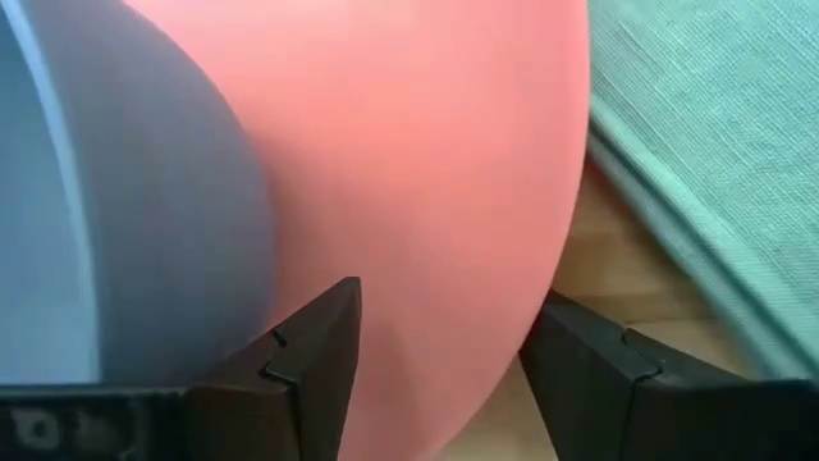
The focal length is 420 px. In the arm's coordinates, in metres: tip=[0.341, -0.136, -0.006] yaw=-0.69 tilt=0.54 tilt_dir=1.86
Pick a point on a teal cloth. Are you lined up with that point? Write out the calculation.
Teal cloth: pixel (704, 138)
Spot straight below the gripper: (448, 301)
Offset right in the picture: about 0.055 m
Offset up in the picture: about 0.039 m
Picture right, in the arm's axes = (cos(yaw), sin(yaw)) = (cos(-0.69), sin(-0.69)) = (0.771, -0.637)
Picture up, in the arm's axes = (-sin(yaw), cos(yaw)) = (0.637, 0.771)
Move = offset right * picture right + offset up * picture up = 0.055 * (0.771, -0.637) + 0.039 * (0.637, 0.771) = (0.067, -0.005) m
Goal = tip + move = (0.341, -0.136) + (0.067, -0.005) = (0.408, -0.141) m
Distance to move = sqrt(0.067^2 + (-0.005)^2) = 0.067 m
Lined up (within 0.02 m)? 0.067 >= 0.02, so no
